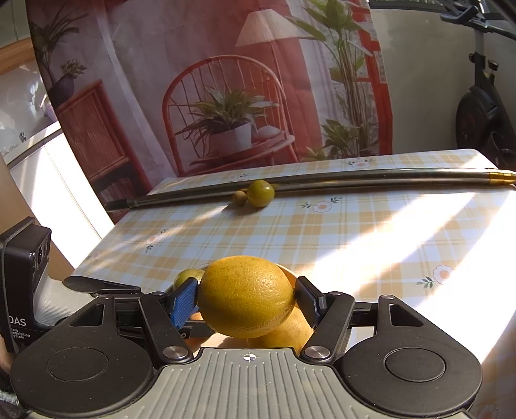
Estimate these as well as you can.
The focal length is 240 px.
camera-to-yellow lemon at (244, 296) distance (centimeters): 11
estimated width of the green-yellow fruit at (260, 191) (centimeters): 5
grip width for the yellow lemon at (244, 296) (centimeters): 5
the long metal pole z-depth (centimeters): 31
